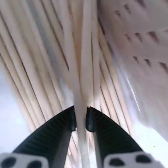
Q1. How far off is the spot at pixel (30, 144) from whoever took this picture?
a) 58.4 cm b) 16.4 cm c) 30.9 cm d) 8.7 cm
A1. d) 8.7 cm

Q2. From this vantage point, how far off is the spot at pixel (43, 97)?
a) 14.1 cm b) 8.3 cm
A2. a) 14.1 cm

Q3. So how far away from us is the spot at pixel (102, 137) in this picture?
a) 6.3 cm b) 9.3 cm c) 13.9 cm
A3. b) 9.3 cm

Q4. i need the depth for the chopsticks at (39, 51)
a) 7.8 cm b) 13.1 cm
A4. b) 13.1 cm

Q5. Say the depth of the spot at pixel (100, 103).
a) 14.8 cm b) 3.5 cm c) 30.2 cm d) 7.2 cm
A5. a) 14.8 cm

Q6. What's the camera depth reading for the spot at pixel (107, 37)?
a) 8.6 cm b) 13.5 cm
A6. b) 13.5 cm

